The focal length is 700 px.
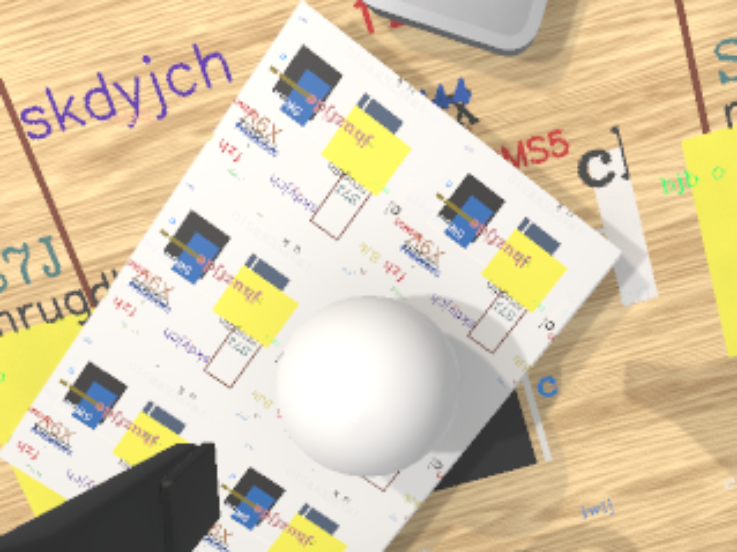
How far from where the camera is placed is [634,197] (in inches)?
9.75

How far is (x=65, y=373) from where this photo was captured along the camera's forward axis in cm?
27.4

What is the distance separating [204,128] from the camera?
27.1 cm

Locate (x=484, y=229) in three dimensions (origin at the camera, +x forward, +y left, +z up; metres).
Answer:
(0.239, -0.040, 0.016)

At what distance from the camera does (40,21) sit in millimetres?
274

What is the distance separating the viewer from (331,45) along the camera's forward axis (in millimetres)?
238

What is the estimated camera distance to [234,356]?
26.2 centimetres

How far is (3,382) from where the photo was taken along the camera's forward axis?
302 mm

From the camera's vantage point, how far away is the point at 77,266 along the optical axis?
0.946ft

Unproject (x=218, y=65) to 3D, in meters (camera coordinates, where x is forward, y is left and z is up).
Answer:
(0.266, 0.050, 0.073)

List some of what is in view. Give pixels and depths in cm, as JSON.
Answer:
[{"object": "ball", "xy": [368, 386], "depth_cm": 19.8}, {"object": "book", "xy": [269, 255], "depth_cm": 25.4}]
